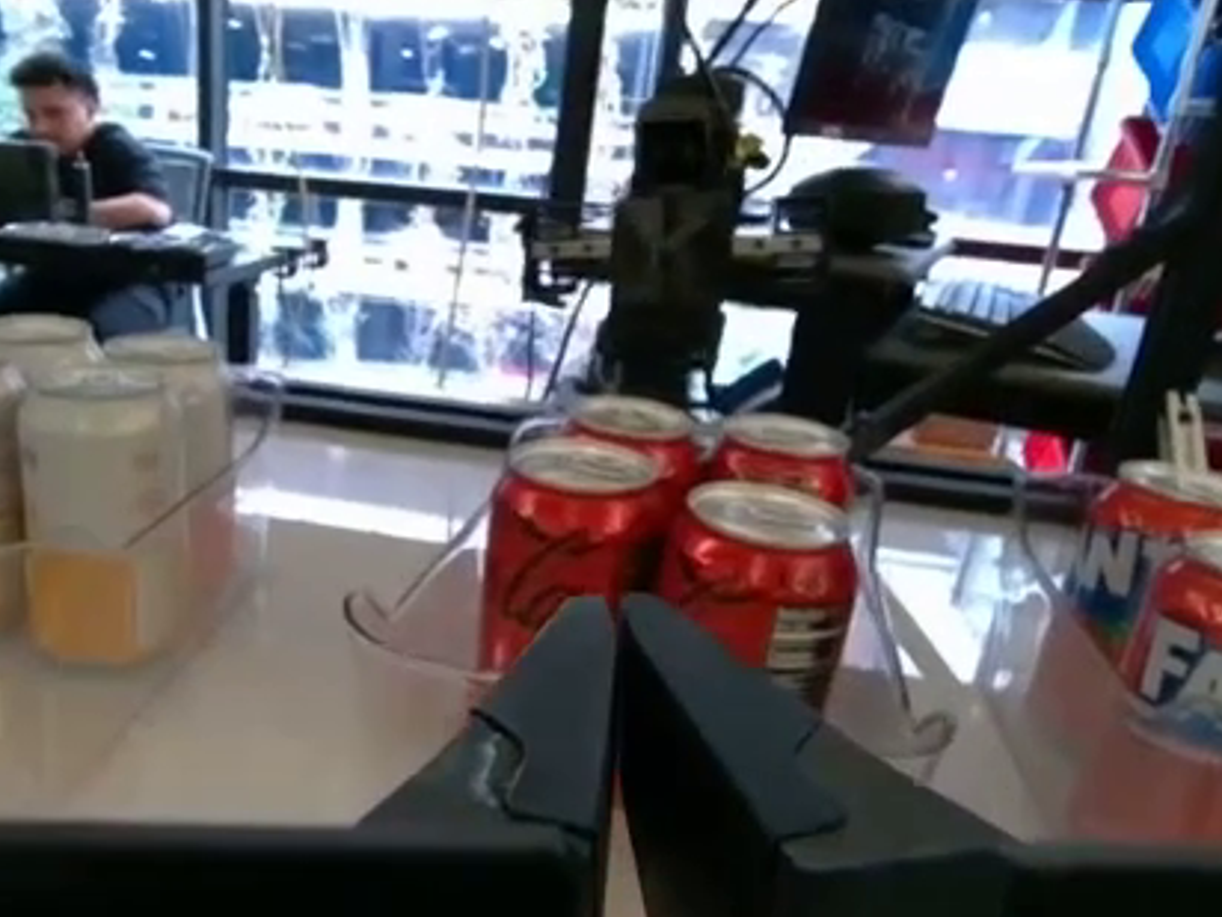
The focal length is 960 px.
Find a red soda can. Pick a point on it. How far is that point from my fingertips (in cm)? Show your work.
Where the fingertips would meet: at (584, 644), depth ≈ 11.0 cm
Red soda can: at (778, 449), depth ≈ 39.1 cm
Ahead = object depth - fingertip depth = 39.1 - 11.0 = 28.1 cm
Right of the fingertips ≈ 10.5 cm
Down from the fingertips ≈ -3.0 cm
Distance = sqrt(ahead^2 + right^2 + down^2) = sqrt(28.1^2 + 10.5^2 + (-3.0)^2) = 30.1 cm
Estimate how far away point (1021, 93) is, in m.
2.620
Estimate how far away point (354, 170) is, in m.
3.203
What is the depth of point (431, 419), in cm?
79.8
